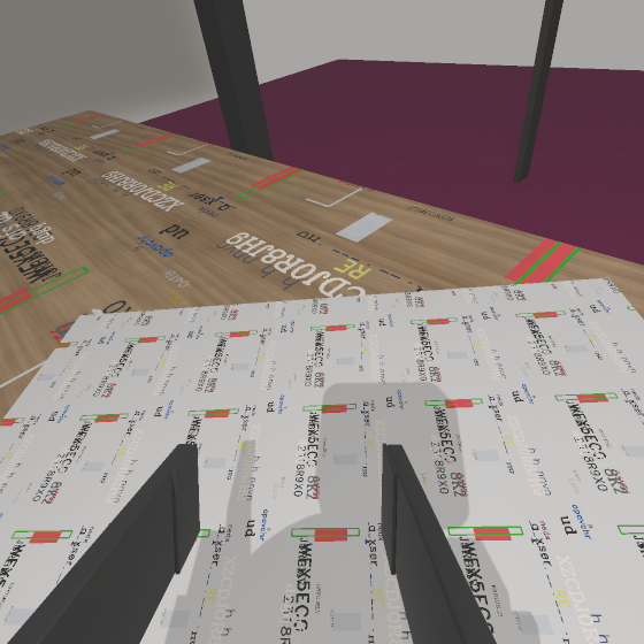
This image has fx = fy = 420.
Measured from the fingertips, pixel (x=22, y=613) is ten centimetres away.
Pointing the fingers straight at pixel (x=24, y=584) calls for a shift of nine centimetres to the left and five centimetres down.
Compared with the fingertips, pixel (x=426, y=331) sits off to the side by six centimetres to the right.
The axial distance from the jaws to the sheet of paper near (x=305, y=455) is five centimetres.
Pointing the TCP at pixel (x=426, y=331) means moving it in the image up.
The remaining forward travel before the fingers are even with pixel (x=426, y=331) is ten centimetres.
